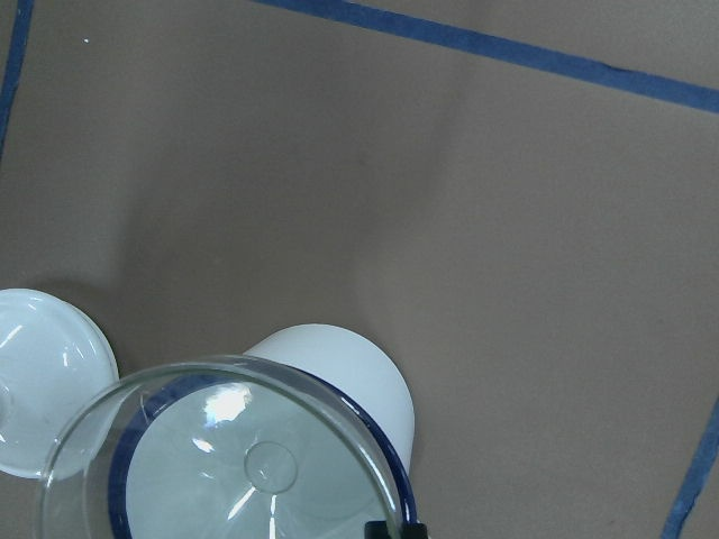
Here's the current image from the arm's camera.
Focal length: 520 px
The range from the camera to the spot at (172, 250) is 0.28m.
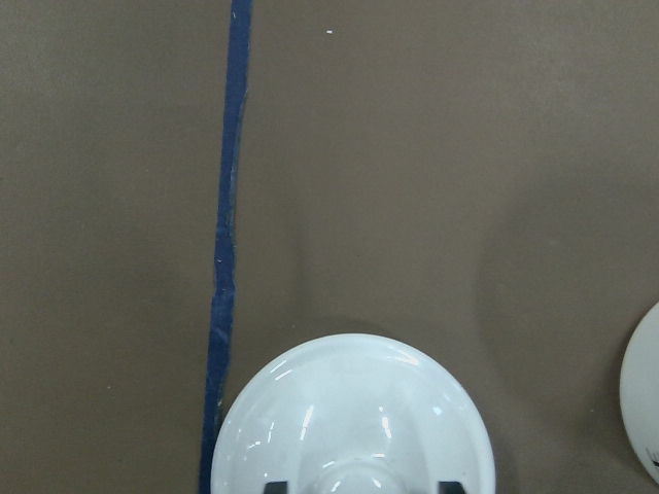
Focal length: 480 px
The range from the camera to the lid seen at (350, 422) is 0.19m.
